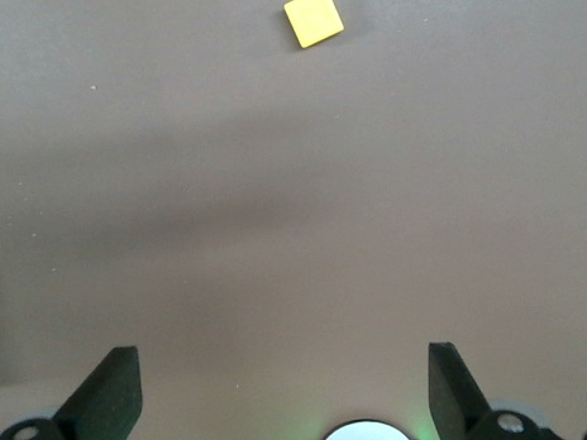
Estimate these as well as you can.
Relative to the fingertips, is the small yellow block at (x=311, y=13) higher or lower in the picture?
higher

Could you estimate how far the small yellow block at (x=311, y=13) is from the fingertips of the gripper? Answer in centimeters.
42.6

